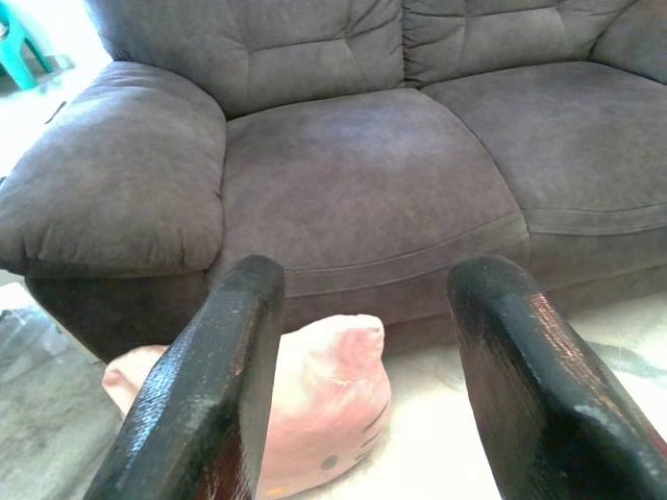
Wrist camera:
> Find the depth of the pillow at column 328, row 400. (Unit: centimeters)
57.9 cm
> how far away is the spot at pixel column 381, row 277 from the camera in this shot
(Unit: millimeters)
600 mm
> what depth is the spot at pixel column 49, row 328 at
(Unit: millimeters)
1002 mm
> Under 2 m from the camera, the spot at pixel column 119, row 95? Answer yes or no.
yes
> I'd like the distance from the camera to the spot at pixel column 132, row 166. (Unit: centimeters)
52.1 cm
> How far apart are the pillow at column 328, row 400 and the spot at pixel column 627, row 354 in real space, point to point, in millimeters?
663 mm
